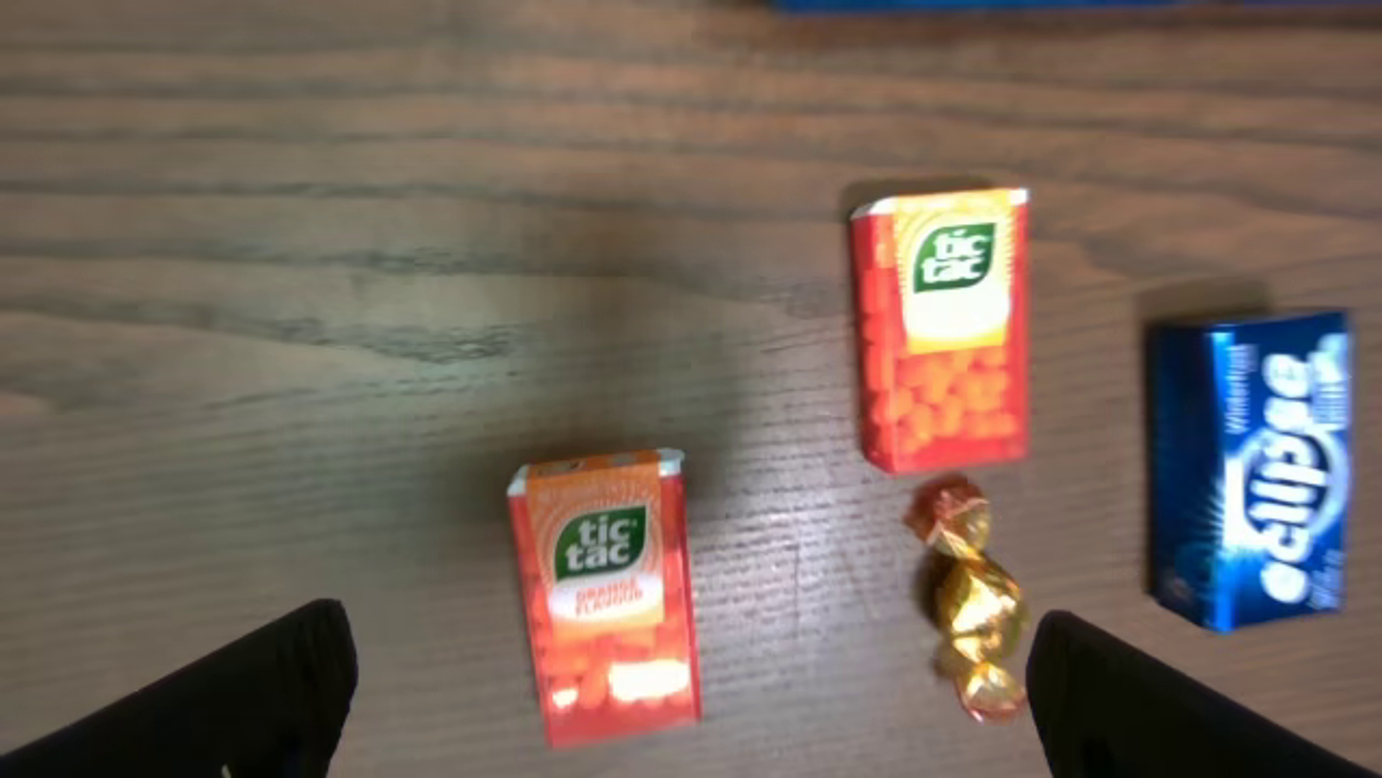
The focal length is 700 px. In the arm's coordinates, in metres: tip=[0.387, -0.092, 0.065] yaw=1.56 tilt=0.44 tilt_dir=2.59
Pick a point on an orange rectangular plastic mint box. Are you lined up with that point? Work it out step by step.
Orange rectangular plastic mint box: pixel (607, 595)
Going straight down, the gripper lands at: (630, 527)
Offset right in the image ≈ -0.006 m
Offset up in the image ≈ -0.016 m
Image right, in the arm's axes = (cos(yaw), sin(yaw)) = (cos(1.56), sin(1.56)) = (0.011, 1.000)
Image up, in the arm's axes = (-sin(yaw), cos(yaw)) = (-1.000, 0.011)
Move = offset right × image right + offset up × image up = -0.006 × (0.011, 1.000) + (-0.016) × (-1.000, 0.011) = (0.016, -0.006) m
Goal = tip + move = (0.387, -0.092) + (0.016, -0.006) = (0.403, -0.098) m
Distance to move = √(0.016² + (-0.006)²) = 0.017 m
Lined up (within 0.02 m)? 0.017 < 0.02, so yes
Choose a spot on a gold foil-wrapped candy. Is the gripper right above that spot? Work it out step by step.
Gold foil-wrapped candy: pixel (970, 606)
Going straight down, the gripper lands at: (630, 527)
Offset right in the image ≈ 0.083 m
Offset up in the image ≈ -0.024 m
Image right, in the arm's axes = (cos(yaw), sin(yaw)) = (cos(1.56), sin(1.56)) = (0.011, 1.000)
Image up, in the arm's axes = (-sin(yaw), cos(yaw)) = (-1.000, 0.011)
Move = offset right × image right + offset up × image up = 0.083 × (0.011, 1.000) + (-0.024) × (-1.000, 0.011) = (0.025, 0.083) m
Goal = tip + move = (0.387, -0.092) + (0.025, 0.083) = (0.412, -0.009) m
Distance to move = √(0.025² + 0.083²) = 0.087 m
Lined up (within 0.02 m)? 0.087 ≥ 0.02, so no
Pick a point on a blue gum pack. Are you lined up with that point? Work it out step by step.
Blue gum pack: pixel (1251, 463)
Going straight down, the gripper lands at: (630, 527)
Offset right in the image ≈ 0.150 m
Offset up in the image ≈ 0.012 m
Image right, in the arm's axes = (cos(yaw), sin(yaw)) = (cos(1.56), sin(1.56)) = (0.011, 1.000)
Image up, in the arm's axes = (-sin(yaw), cos(yaw)) = (-1.000, 0.011)
Move = offset right × image right + offset up × image up = 0.150 × (0.011, 1.000) + 0.012 × (-1.000, 0.011) = (-0.010, 0.150) m
Goal = tip + move = (0.387, -0.092) + (-0.010, 0.150) = (0.377, 0.058) m
Distance to move = √((-0.010)² + 0.150²) = 0.150 m
Lined up (within 0.02 m)? 0.150 ≥ 0.02, so no
